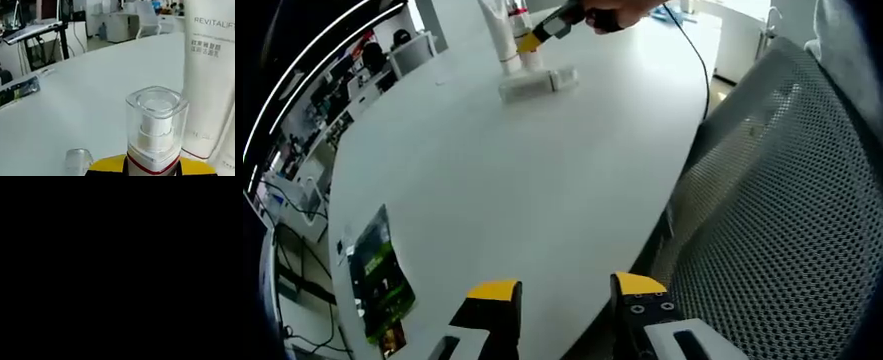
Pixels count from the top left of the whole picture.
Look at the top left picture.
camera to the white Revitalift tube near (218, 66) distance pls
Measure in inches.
3.6 inches
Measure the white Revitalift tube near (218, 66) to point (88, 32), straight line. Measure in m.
4.519 meters
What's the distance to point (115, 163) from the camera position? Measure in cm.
9.2 centimeters
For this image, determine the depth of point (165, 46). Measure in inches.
23.9 inches
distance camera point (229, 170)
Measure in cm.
9.7 centimeters
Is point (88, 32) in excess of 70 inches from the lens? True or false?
true
